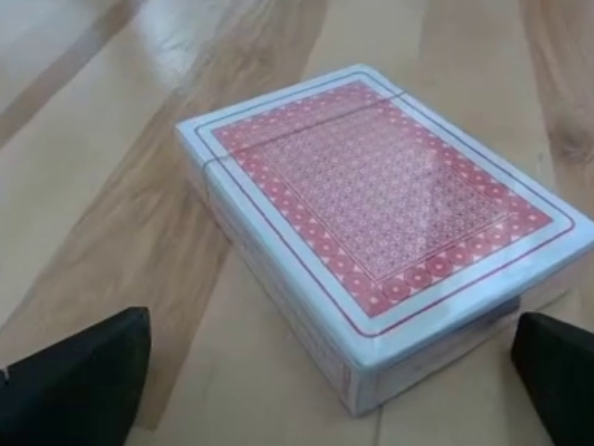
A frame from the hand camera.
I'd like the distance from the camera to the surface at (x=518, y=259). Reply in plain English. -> The surface at (x=518, y=259) sits 9 cm from the camera.
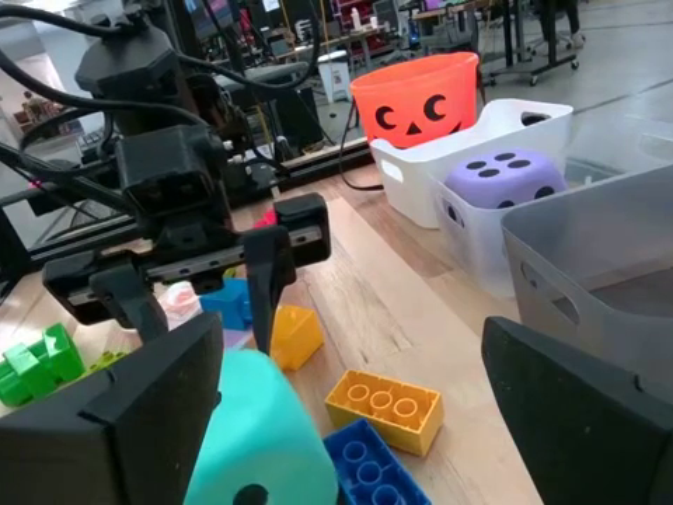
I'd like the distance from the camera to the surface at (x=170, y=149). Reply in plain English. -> The surface at (x=170, y=149) sits 26 cm from the camera.
